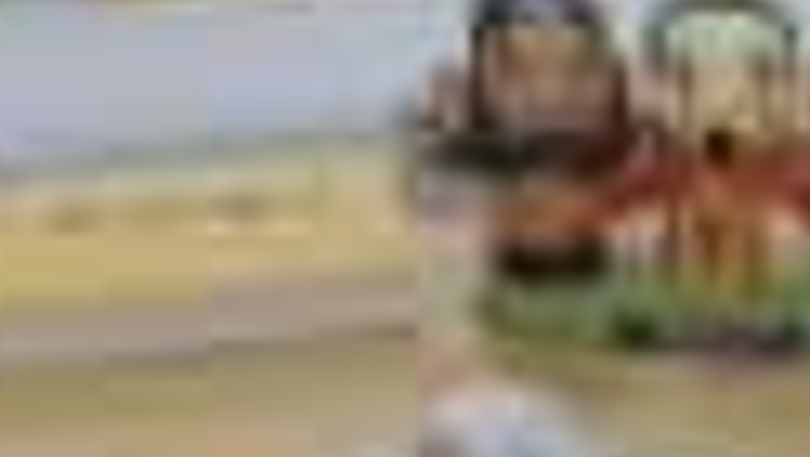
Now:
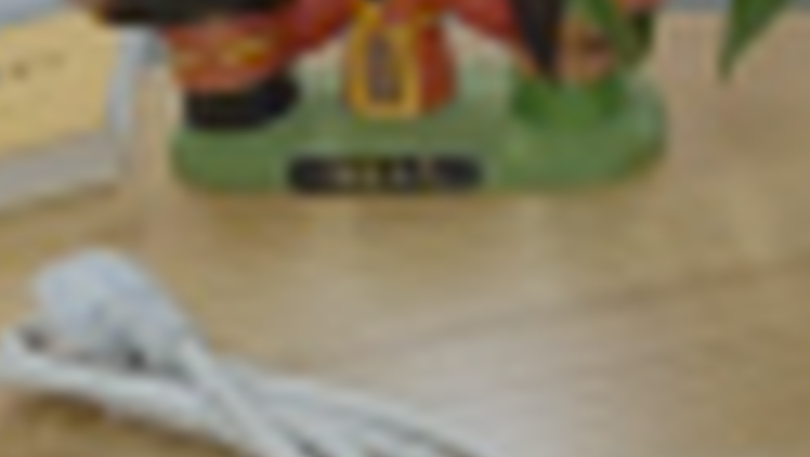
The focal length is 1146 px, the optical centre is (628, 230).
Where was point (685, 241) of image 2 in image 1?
out of view
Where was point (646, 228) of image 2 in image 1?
out of view
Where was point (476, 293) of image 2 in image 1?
out of view
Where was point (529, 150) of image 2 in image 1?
out of view
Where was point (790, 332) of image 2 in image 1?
out of view
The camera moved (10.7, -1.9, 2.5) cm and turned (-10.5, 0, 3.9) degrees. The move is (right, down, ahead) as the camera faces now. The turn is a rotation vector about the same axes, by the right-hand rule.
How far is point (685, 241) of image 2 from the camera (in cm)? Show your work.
In image 1: out of view, so can't triangulate
Estimated depth ≈ 33.7 cm
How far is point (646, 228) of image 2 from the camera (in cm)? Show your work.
In image 1: out of view, so can't triangulate
Estimated depth ≈ 34.4 cm
